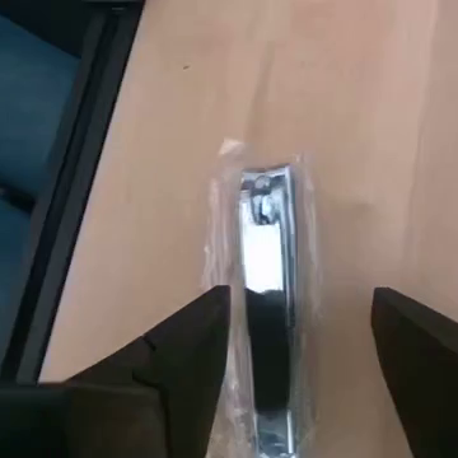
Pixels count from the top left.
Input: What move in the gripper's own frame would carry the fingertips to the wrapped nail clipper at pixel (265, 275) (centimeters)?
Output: left by 1.2 centimetres, then up by 0.6 centimetres, then forward by 0.3 centimetres
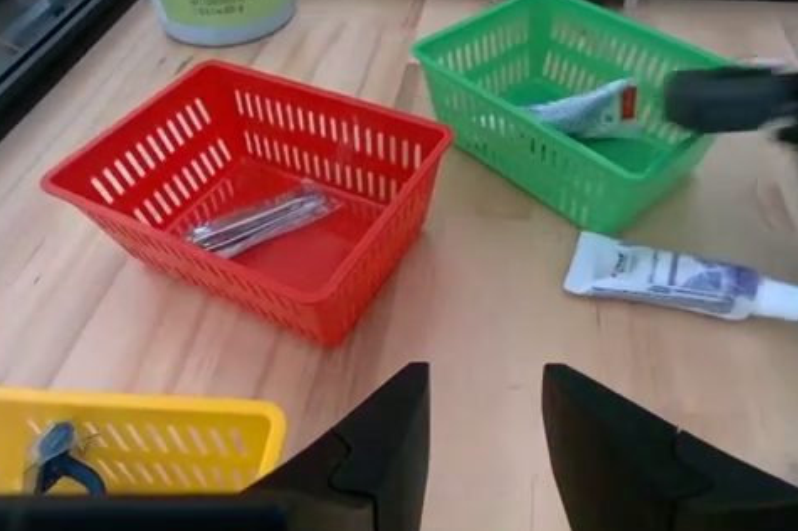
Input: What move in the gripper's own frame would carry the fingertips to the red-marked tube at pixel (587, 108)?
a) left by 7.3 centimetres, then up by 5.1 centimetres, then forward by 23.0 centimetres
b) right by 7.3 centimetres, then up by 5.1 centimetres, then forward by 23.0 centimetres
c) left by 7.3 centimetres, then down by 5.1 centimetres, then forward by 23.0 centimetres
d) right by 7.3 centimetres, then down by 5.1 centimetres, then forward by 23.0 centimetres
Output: b
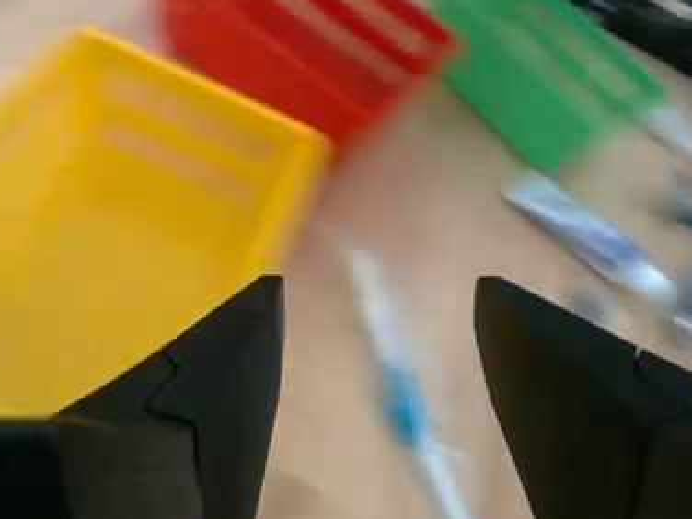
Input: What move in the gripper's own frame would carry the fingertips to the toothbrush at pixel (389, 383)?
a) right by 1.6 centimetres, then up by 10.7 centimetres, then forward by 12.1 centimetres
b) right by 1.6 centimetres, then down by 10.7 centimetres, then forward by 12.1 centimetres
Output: b
